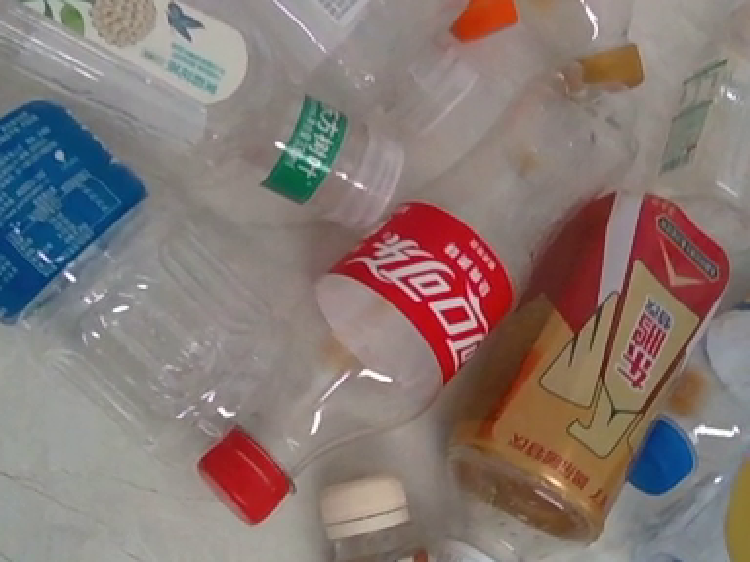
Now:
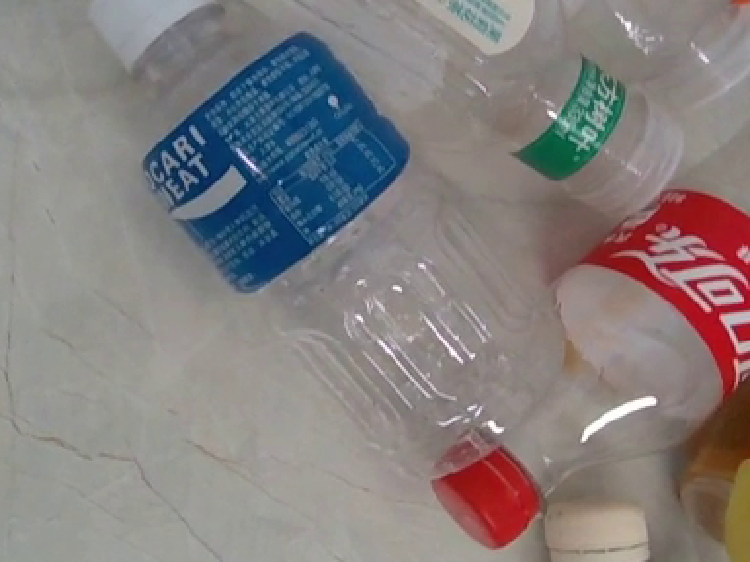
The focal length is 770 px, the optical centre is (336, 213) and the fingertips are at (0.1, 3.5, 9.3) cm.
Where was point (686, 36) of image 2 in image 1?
[400, 72]
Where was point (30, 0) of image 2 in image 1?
out of view
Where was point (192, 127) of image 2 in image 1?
out of view
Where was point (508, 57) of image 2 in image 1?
[226, 105]
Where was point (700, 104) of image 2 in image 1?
[430, 127]
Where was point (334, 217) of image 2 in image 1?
[64, 252]
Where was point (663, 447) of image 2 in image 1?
[400, 422]
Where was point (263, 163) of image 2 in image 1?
out of view
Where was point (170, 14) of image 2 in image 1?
out of view
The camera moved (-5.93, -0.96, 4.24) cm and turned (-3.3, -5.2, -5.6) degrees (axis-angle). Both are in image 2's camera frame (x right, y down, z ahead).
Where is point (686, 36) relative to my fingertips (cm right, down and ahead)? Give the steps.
Same point in image 1: (400, 72)
Lens distortion: small
Corrected for the turn = (400, 72) rotated by (3.3, 5.2, 5.6) degrees = (488, 34)
Disparity in x = 488 − 686 = -198 px
Pixels from centre = 488 − 336 = 152 px
Depth = (focal length × move right − pixels from centre × move ahead) / disparity = (770 × (-5.93) − 152 × 4.24) / (-198) = (-4566.1 − 644.48) / (-198) = -5210.58 / (-198) = 26.3 cm
Right of the camera ≈ 12.1 cm
Down from the camera ≈ -6.1 cm
Offset = (right, down, depth) − fingertips = (12.1, -6.1, 26.3) − (0.1, 3.5, 9.3) = (12.0, -9.6, 17.0) cm
Between the fingers? no
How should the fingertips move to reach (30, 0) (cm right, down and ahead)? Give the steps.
Same point in image 1: out of view, so can't triangulate
Depth by eye ≈ 23.6 cm
Right of the camera = (x − centre x) × depth / focal length = (30 − 336) × 23.6 / 770 = -9.4 cm
Down from the camera = (y − centre y) × depth / focal length = (0 − 213) × 23.6 / 770 = -6.5 cm
Offset = (right, down, depth) − fingertips = (-9.4, -6.5, 23.6) − (0.1, 3.5, 9.3) = (-9.5, -10.0, 14.3) cm
Between the fingers? no
